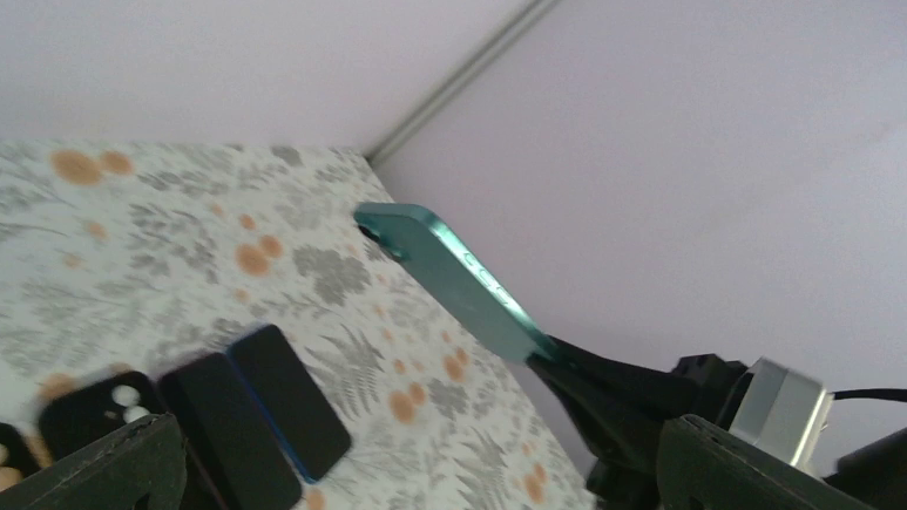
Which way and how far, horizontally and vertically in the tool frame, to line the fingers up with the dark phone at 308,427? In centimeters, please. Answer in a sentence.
Shift 10.1 centimeters to the left and 26.7 centimeters down.

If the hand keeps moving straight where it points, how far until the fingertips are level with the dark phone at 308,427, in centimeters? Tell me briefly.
Still 28.5 centimeters.

